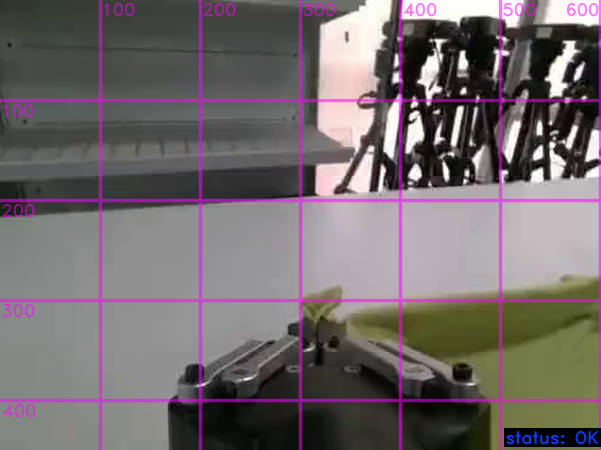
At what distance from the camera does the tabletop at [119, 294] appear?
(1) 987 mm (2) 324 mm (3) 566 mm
2
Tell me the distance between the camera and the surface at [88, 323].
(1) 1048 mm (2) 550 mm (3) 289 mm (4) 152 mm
3
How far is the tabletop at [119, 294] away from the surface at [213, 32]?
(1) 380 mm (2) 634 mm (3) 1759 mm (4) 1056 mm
4
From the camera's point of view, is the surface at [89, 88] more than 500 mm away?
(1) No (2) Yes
2
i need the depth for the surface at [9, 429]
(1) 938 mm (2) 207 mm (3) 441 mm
2
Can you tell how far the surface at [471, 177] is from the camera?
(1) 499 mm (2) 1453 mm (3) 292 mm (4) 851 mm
2
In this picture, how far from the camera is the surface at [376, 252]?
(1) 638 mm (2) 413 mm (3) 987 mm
2
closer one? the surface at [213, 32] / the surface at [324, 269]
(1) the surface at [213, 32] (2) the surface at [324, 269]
2
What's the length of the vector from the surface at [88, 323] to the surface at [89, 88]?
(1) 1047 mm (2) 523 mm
1
